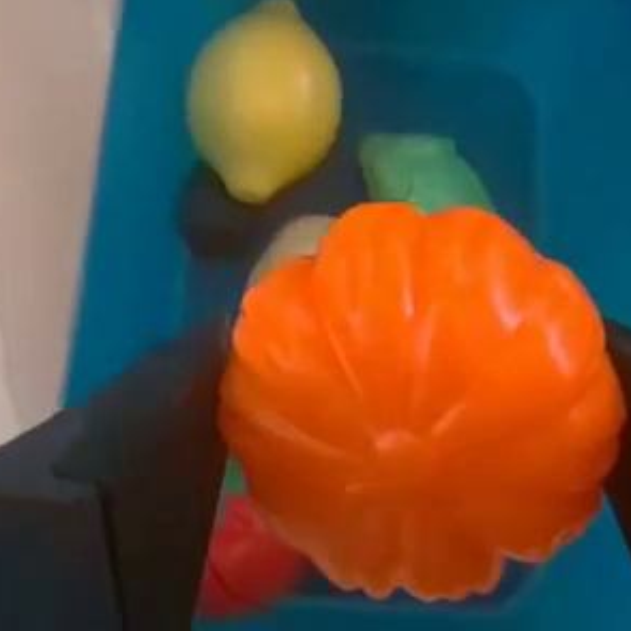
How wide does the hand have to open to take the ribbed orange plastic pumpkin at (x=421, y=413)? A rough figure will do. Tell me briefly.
My estimate is 47 mm.

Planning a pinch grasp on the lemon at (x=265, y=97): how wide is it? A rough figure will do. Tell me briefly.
Maybe 44 mm.

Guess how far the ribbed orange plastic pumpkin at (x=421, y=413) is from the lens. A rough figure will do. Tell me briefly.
Approximately 75 mm.

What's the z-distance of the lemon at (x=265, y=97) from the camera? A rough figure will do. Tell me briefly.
Looks like 182 mm.

